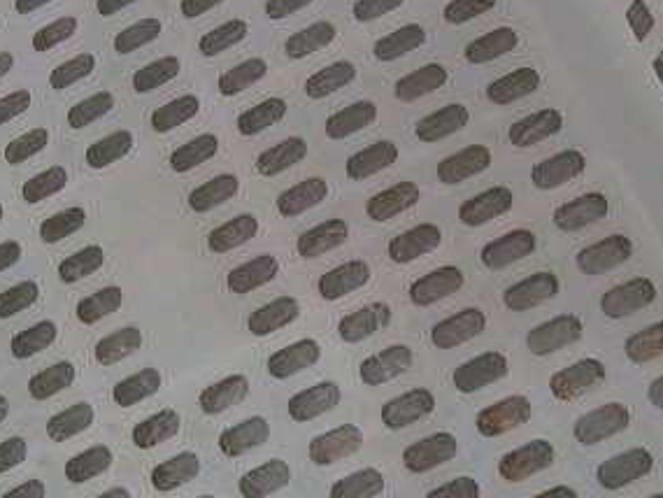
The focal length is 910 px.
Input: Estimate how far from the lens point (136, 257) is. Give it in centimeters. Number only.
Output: 18.9
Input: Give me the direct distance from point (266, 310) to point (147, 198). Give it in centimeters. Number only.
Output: 3.4
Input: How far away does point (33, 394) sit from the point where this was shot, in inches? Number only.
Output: 7.4
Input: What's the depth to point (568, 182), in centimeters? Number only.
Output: 17.7
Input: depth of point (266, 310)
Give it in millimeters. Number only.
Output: 183
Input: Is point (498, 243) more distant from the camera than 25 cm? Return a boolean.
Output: false
